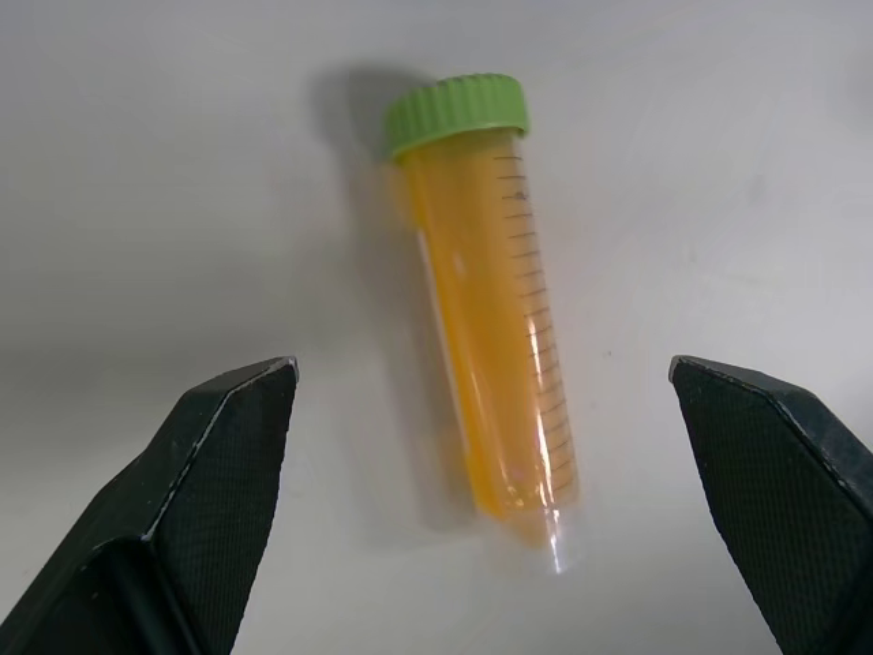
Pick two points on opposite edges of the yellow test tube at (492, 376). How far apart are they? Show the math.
Real span ~ 12.5 cm
Endpoints: (450, 77), (516, 544)
Span in pixels = sqrt((516 - 450)**2 + (544 - 77)**2) = 472 px
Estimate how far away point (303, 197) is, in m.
0.137
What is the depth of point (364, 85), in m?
0.140
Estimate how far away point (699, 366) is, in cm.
9.2
